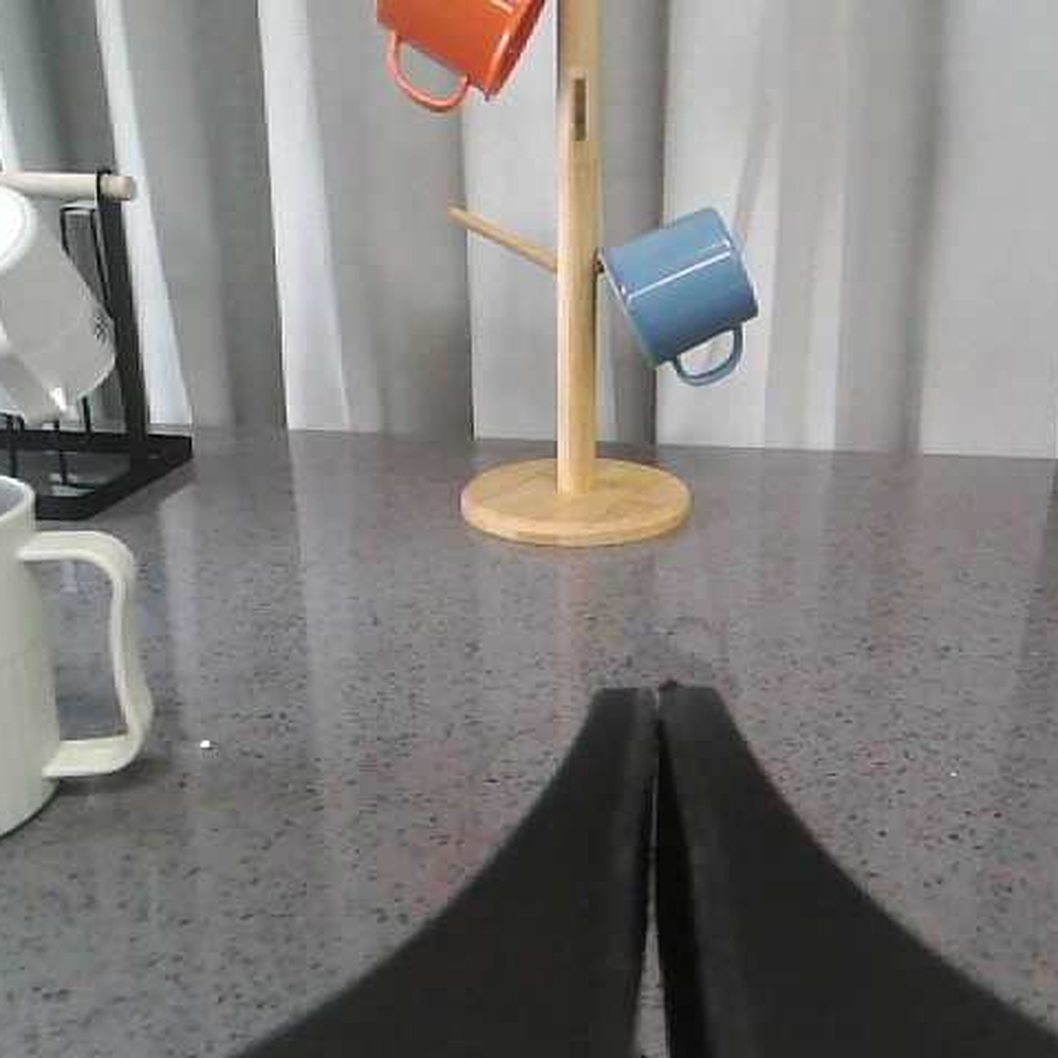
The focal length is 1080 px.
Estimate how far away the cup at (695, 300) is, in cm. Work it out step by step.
True size ≈ 6.7 cm
Edge pixels: (631, 326), (748, 279)
Apparent size = √((748 - 631)² + (326 - 279)²) = 126 px
Distance from the camera = focal length · true size / apparent size = 1080 · 6.7 / 126 = 57.4 cm
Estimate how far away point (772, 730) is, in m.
0.397
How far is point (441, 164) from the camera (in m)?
0.743
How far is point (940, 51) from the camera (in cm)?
67.7
